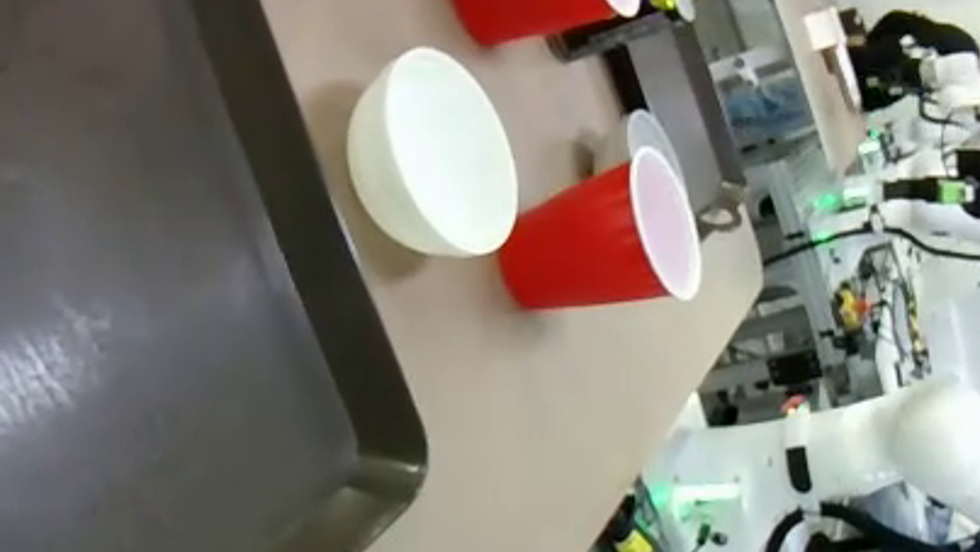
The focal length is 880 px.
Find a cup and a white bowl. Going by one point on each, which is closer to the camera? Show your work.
Cup: at (616, 239), depth: about 51.1 cm
White bowl: at (431, 166), depth: about 46.4 cm
Comparison: 46.4 < 51.1
Closer to the camera: white bowl
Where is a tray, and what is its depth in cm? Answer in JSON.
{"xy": [81, 385], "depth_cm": 28.3}
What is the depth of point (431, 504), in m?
0.449
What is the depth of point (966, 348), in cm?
243.8
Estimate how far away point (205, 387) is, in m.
0.334
